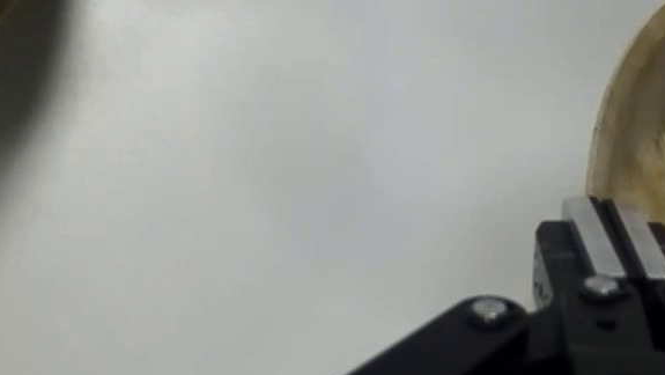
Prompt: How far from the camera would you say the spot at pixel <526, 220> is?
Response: 0.217 m

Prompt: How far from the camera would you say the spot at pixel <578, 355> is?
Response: 0.099 m

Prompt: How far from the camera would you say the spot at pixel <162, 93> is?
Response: 0.198 m

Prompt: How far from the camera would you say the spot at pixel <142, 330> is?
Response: 0.176 m

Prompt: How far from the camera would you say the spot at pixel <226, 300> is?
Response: 0.183 m

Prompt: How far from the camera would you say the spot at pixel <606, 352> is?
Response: 0.099 m

